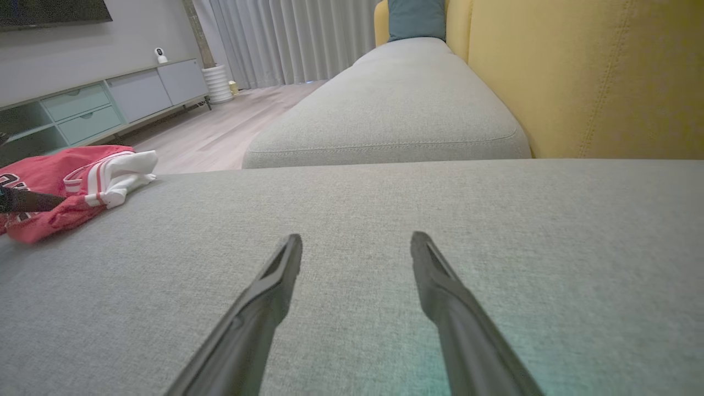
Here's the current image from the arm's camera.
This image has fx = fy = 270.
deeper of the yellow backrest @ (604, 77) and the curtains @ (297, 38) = curtains
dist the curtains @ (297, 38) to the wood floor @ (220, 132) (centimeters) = 200.8
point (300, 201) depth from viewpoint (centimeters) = 24.6
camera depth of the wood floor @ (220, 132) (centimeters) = 201.1
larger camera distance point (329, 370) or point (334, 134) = point (334, 134)
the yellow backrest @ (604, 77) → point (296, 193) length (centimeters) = 40.3
